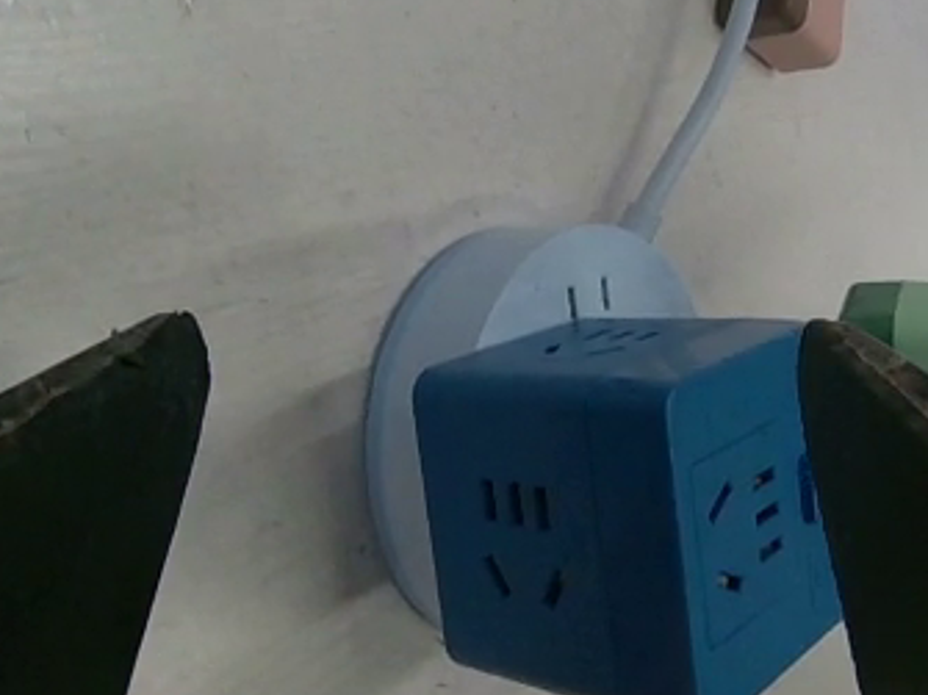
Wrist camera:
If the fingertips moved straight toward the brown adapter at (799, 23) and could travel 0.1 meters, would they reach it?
No
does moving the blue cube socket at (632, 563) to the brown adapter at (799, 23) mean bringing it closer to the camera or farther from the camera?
farther
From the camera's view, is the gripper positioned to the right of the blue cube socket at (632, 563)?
No
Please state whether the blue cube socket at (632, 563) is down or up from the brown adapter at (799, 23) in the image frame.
down
